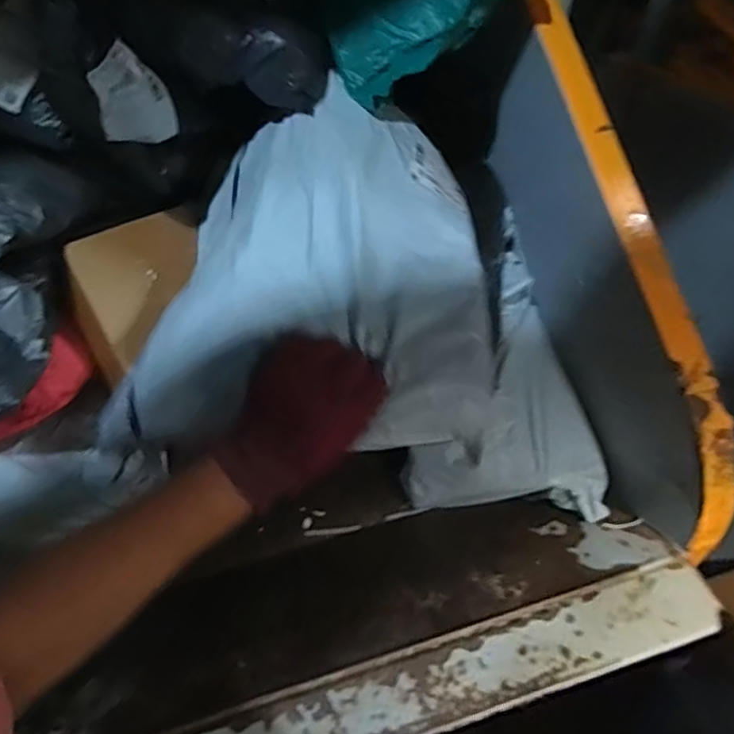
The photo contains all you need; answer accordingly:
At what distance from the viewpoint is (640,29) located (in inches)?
93.39

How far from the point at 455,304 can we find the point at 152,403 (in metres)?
0.270

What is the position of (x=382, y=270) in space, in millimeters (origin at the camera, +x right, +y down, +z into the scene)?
(13, -81, 506)

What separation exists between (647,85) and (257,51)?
1.410 m

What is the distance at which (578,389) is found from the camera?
0.723 metres

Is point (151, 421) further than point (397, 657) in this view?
No

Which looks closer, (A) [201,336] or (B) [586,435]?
(A) [201,336]

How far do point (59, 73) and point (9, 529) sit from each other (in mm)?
469

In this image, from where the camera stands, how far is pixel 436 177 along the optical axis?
0.598 m

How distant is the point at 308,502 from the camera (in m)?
0.769

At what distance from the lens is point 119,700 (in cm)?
56.0

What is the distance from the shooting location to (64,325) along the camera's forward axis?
65.9 centimetres

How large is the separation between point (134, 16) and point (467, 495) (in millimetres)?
621

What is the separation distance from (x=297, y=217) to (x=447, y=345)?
183 mm

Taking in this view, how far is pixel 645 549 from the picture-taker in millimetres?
653

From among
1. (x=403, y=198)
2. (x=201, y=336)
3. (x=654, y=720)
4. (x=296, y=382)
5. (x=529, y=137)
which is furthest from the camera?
(x=654, y=720)

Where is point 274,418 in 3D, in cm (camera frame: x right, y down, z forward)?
(-6.4, 3.4, 41.7)

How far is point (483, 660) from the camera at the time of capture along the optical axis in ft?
1.876

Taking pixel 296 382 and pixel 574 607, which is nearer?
pixel 296 382

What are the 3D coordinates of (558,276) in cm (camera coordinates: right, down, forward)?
(22.2, -10.8, 72.4)

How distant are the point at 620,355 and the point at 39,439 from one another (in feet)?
2.186

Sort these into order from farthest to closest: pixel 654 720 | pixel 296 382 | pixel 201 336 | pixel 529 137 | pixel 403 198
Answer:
pixel 654 720, pixel 529 137, pixel 403 198, pixel 201 336, pixel 296 382

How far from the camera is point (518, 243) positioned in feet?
2.531
